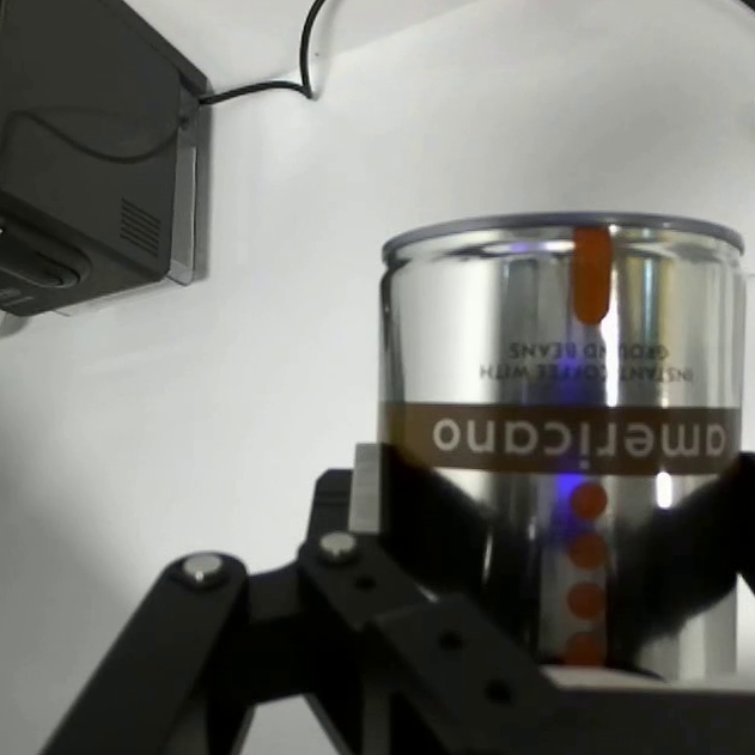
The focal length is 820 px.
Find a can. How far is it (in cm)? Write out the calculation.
Pixel: (558, 314)
Edges: (380, 441), (739, 447)
Apparent size = √((739 − 380)² + (447 − 441)²) = 359 px
Physical size ≈ 6.6 cm
Depth = focal length × physical size / apparent size = 820 × 6.6 / 359 = 15.1 cm
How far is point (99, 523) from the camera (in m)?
0.797
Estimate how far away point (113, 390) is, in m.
0.829
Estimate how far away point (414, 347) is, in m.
0.153
